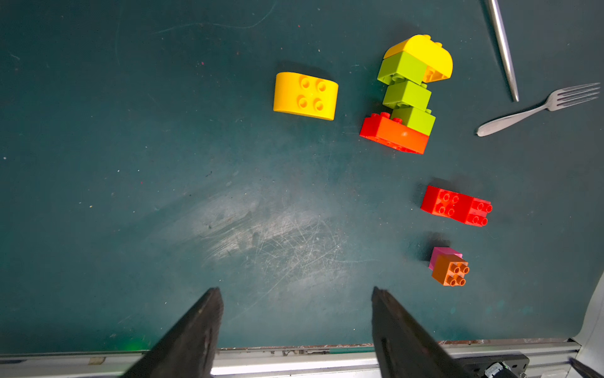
Lining my fingers up with the yellow brick located at (x=305, y=95) takes a sideways move of 0.6 cm to the right.
Looking down the gripper's axis, the fingertips are behind the yellow brick located at (x=305, y=95) by 14.5 cm.
Seen from the wrist camera, the yellow brick located at (x=305, y=95) sits off the gripper axis vertically, at 6.7 cm up.
